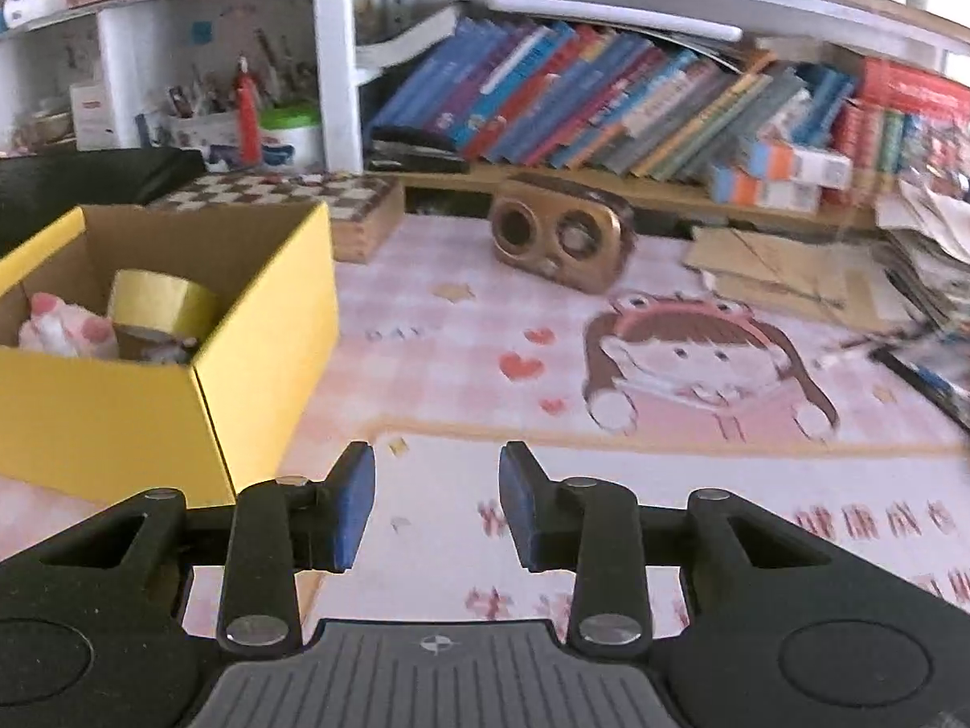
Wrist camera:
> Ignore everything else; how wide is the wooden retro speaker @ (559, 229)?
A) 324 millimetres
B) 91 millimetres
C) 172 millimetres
B) 91 millimetres
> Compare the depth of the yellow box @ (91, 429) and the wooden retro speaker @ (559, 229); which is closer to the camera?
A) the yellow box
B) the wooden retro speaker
A) the yellow box
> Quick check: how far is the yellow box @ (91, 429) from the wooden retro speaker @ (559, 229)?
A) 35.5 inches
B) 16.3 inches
B) 16.3 inches
